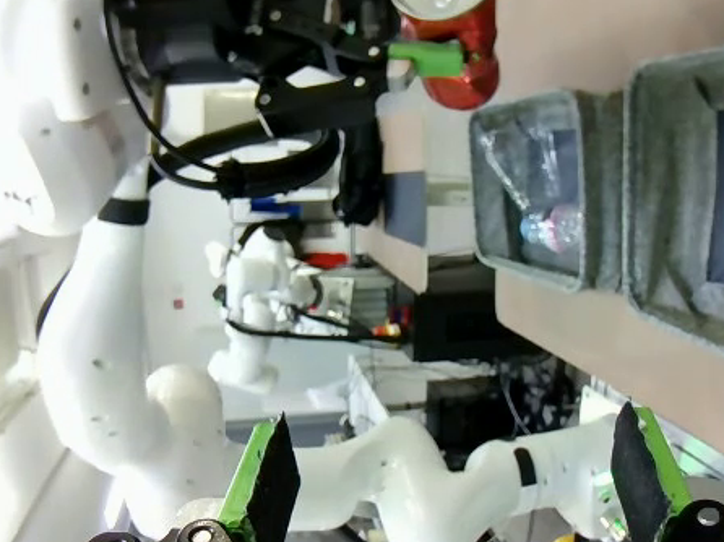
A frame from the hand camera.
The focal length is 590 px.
Input: For the spot at x=435, y=315 and the spot at x=424, y=7, which is farther from the camera?
Output: the spot at x=435, y=315
Input: Depth to the spot at x=370, y=365, please.
Output: 10.3 feet
Input: Estimate depth: the spot at x=473, y=372.
Output: 10.5 feet
